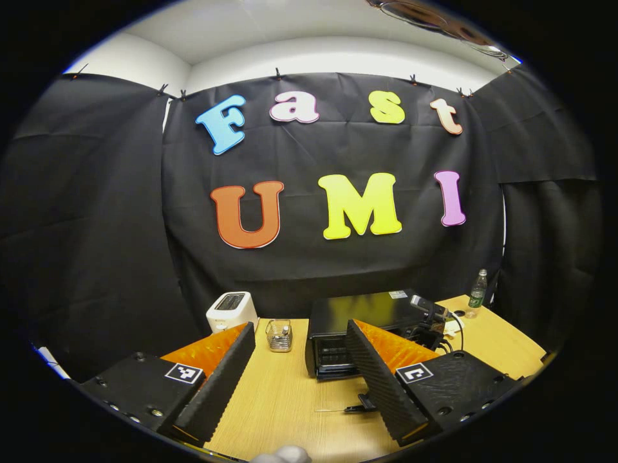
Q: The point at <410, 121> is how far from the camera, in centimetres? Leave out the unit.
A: 73.7
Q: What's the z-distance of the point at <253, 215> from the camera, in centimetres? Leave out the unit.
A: 77.5
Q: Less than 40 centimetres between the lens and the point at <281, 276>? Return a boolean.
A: false
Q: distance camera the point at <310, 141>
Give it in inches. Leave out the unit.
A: 29.5
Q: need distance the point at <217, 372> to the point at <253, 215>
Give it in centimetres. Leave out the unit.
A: 74.2
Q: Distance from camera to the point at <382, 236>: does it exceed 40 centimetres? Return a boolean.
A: true
